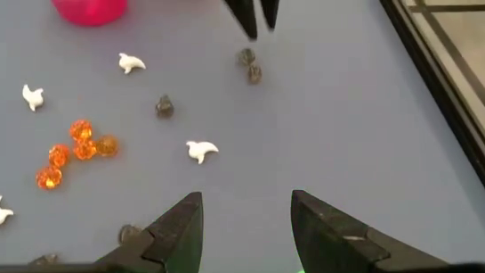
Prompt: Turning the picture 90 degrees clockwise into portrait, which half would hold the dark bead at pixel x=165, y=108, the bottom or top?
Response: top

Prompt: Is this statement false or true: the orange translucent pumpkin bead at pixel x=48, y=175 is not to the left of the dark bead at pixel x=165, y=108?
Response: false

